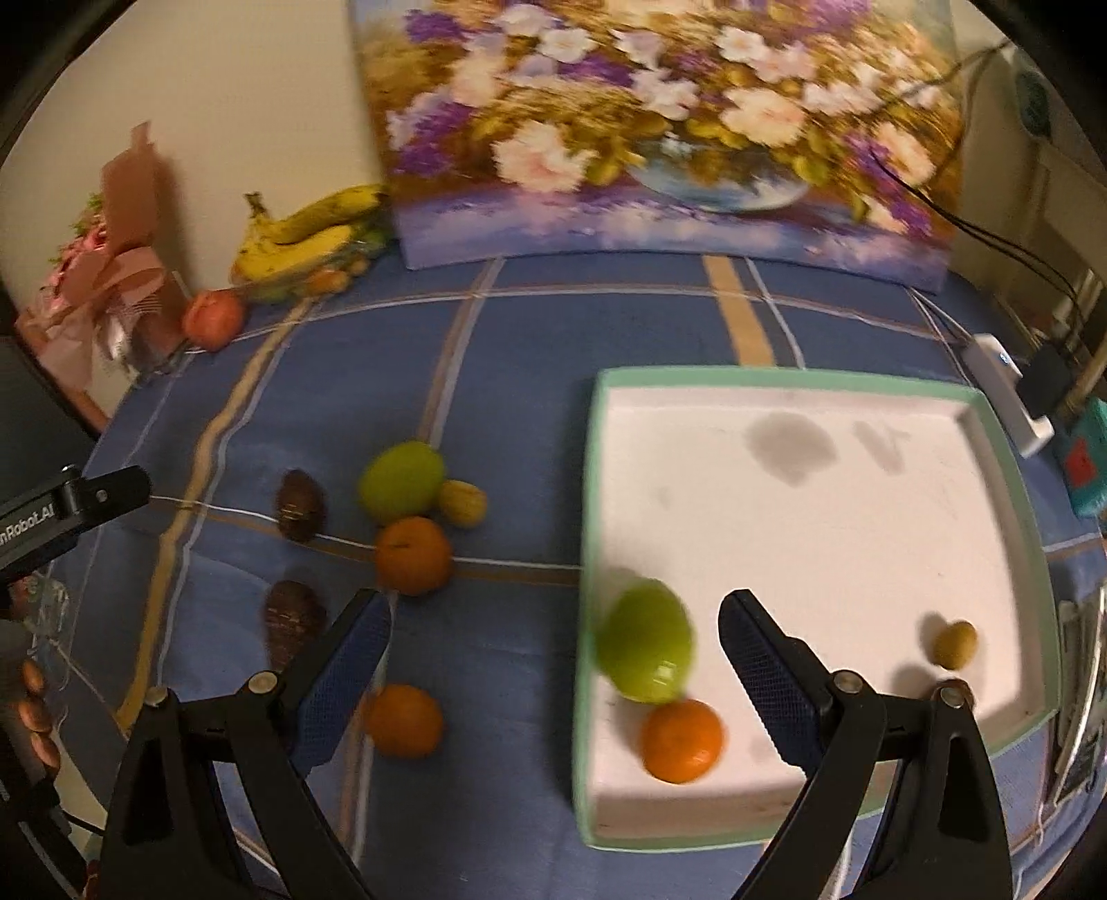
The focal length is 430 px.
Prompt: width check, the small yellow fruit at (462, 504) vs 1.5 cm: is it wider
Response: yes

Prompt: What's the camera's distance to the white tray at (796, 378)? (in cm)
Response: 21.3

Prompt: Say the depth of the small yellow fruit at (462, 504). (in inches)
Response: 8.4

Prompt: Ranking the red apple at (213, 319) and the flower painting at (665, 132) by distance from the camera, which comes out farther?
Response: red apple

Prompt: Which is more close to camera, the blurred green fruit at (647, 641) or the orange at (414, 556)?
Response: blurred green fruit

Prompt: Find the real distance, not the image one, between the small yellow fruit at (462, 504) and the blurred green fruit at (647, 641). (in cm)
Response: 11.4

